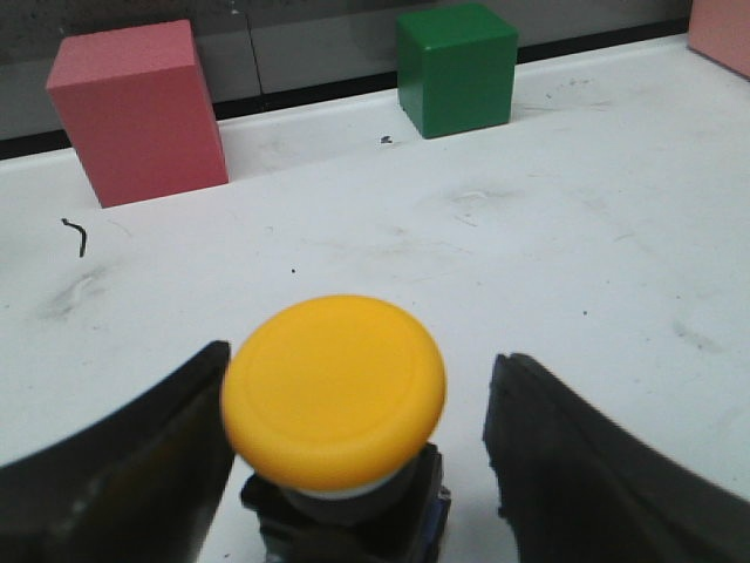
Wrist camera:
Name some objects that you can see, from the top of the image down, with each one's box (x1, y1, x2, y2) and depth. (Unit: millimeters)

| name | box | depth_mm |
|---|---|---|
| green block | [397, 4, 518, 138] | 278 |
| pink block | [47, 20, 229, 206] | 244 |
| black bottle with orange cap | [221, 296, 450, 563] | 89 |

